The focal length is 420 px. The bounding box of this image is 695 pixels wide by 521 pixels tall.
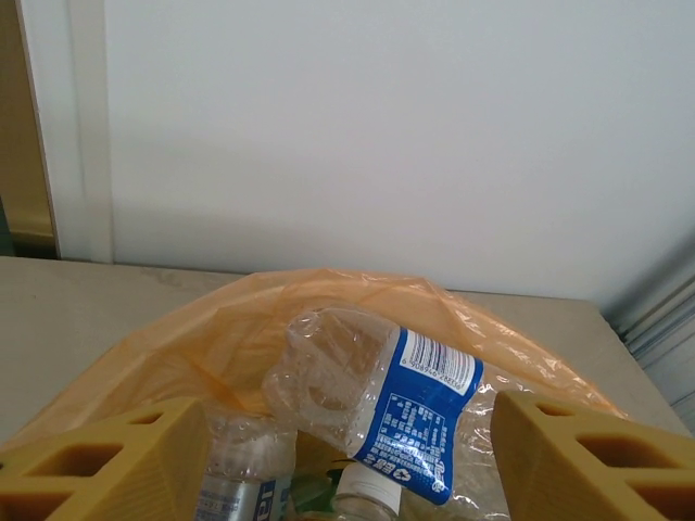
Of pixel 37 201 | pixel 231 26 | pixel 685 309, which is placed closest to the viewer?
pixel 231 26

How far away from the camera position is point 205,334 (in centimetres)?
16.9

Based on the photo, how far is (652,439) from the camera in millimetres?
67

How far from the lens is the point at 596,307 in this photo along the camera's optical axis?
0.85m

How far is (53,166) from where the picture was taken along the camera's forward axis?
0.46m

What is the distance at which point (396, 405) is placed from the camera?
0.17m

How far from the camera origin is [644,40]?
1.557 feet

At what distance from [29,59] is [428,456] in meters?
0.47

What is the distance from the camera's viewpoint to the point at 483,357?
0.23 meters

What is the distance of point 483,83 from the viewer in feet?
1.57

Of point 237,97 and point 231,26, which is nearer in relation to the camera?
point 231,26

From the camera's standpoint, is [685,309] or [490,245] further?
[685,309]

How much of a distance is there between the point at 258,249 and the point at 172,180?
0.15m

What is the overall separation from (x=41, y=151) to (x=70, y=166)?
0.098 ft

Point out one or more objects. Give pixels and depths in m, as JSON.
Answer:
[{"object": "blue-labelled bottle", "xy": [375, 396], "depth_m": 0.174}]

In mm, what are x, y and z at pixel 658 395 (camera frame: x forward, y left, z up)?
(696, -524, -229)

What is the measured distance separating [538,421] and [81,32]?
46.9cm

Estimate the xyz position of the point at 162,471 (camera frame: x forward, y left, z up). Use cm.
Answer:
(7.3, 3.1, -3.7)
